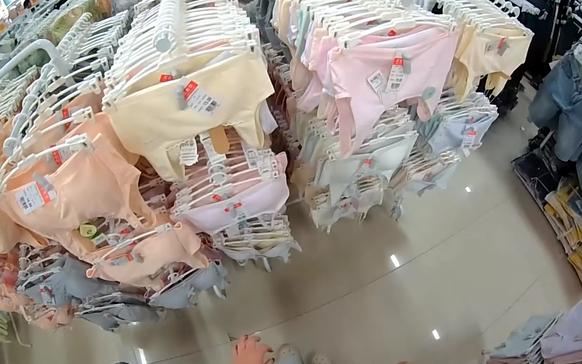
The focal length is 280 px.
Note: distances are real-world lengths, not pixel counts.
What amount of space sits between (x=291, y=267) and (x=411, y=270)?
0.649 metres

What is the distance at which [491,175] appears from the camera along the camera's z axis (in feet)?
5.169

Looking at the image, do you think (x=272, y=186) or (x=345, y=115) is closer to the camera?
(x=345, y=115)

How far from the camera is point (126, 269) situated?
2.083 feet

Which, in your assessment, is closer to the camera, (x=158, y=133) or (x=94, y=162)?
(x=94, y=162)

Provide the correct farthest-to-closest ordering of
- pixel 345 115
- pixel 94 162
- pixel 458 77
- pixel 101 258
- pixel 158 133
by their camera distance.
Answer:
pixel 458 77, pixel 101 258, pixel 345 115, pixel 158 133, pixel 94 162

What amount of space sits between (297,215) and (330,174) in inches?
35.62

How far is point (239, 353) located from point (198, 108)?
1.614ft

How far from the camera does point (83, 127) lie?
386 mm

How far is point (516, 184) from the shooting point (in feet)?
5.131

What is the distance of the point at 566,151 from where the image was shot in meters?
1.020

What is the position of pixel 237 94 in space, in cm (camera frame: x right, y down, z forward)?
(-9.4, -15.4, 47.2)

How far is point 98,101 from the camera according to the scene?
0.415 metres

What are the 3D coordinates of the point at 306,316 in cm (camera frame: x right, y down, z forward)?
(7.4, 68.2, 130.4)

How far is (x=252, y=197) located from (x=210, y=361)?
101.0 centimetres

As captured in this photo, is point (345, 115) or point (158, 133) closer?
point (158, 133)

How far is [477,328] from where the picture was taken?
112.6 cm

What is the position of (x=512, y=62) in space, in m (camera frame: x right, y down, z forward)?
(0.655, -0.362, 0.583)

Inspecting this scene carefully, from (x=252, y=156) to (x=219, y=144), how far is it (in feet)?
0.537

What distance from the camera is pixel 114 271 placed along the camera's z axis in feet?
2.019

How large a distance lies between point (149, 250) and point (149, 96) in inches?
16.29

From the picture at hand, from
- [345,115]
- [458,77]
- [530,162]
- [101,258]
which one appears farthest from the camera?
[530,162]

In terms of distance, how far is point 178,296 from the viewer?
901 millimetres
